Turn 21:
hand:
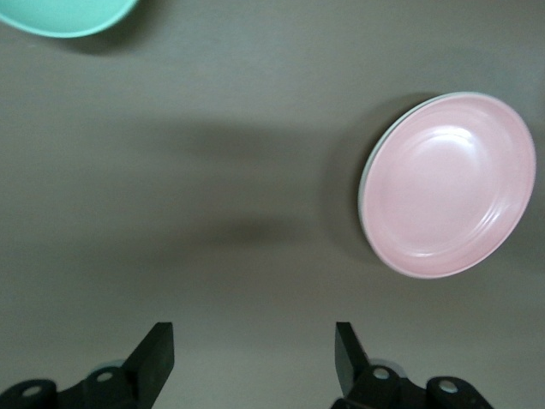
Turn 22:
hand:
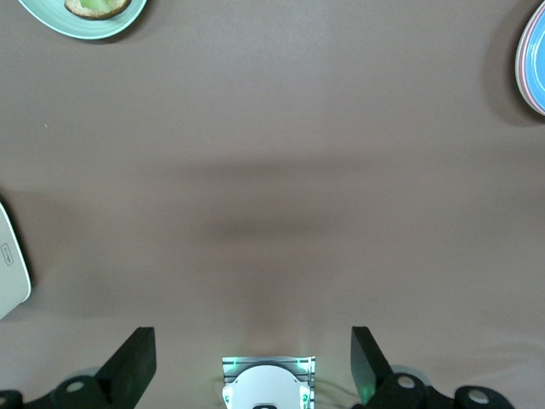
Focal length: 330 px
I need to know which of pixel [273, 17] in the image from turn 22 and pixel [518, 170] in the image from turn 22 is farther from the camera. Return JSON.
{"answer": "pixel [518, 170] in the image from turn 22"}
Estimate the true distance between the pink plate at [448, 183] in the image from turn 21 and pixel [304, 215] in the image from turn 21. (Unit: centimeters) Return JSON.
{"answer_cm": 16.5}
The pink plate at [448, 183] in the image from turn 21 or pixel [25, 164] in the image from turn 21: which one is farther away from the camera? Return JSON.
{"answer": "pink plate at [448, 183] in the image from turn 21"}
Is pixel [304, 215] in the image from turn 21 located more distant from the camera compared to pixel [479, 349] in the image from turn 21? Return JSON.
{"answer": false}
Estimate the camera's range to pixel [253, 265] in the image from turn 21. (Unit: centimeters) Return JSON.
{"answer_cm": 37.8}
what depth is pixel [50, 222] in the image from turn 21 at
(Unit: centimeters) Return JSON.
{"answer_cm": 33.0}
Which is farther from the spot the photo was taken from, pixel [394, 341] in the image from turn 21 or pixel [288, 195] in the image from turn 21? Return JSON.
{"answer": "pixel [394, 341] in the image from turn 21"}
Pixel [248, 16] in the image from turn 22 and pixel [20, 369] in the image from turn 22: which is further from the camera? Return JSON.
{"answer": "pixel [20, 369] in the image from turn 22"}
